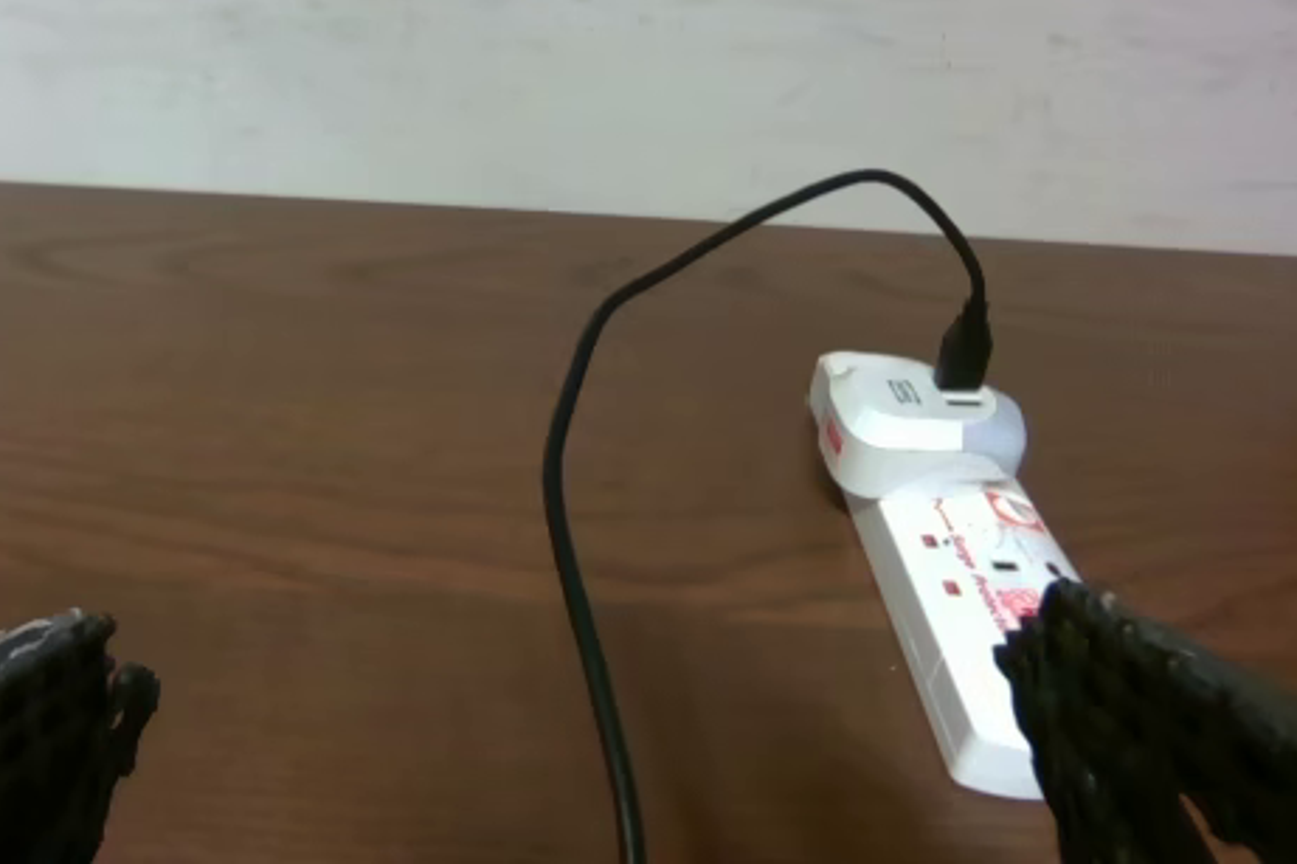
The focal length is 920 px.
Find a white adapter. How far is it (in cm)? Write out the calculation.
Position in the image: (921, 446)
Edge pixels: (882, 596), (1044, 531)
Apparent size = √((1044 − 882)² + (596 − 531)²) = 175 px
Physical size ≈ 6.1 cm
Depth = focal length × physical size / apparent size = 920 × 6.1 / 175 = 32.1 cm
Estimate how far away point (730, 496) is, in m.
0.373
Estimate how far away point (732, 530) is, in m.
0.354
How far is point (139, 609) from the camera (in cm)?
31.1
